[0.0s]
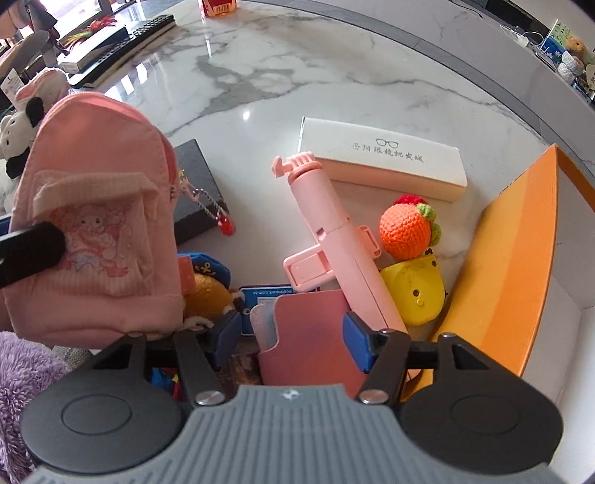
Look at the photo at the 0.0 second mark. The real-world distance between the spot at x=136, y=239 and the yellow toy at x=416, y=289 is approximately 0.183m.
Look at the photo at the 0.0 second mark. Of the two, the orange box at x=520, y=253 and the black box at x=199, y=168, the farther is the black box.
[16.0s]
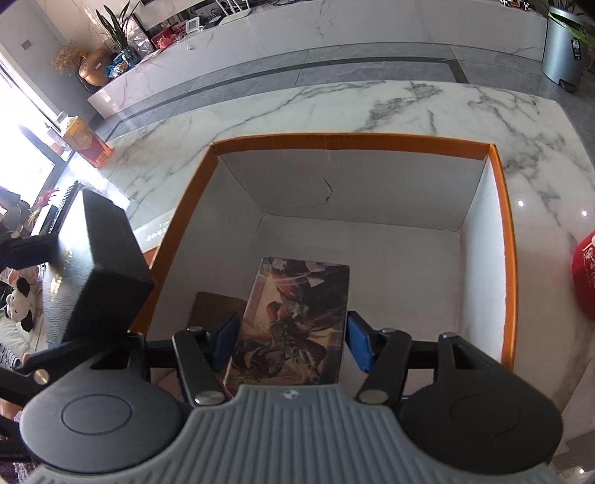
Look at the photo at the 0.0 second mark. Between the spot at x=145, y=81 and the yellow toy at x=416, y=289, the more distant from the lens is the spot at x=145, y=81.
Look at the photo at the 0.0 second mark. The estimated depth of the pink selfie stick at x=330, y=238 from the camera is 0.185m.
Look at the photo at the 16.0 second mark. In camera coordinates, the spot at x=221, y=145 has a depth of 0.211m.
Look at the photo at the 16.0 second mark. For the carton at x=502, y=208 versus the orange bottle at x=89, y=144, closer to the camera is the carton.
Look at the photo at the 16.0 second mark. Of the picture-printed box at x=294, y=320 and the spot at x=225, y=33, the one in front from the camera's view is the picture-printed box at x=294, y=320.
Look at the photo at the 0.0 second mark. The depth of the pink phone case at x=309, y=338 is 0.149m.
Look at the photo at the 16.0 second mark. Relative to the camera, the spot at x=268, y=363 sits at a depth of 0.119m.
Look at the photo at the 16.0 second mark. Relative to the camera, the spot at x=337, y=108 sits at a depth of 0.361m.
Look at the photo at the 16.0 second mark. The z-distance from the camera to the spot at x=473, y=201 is 0.185m.
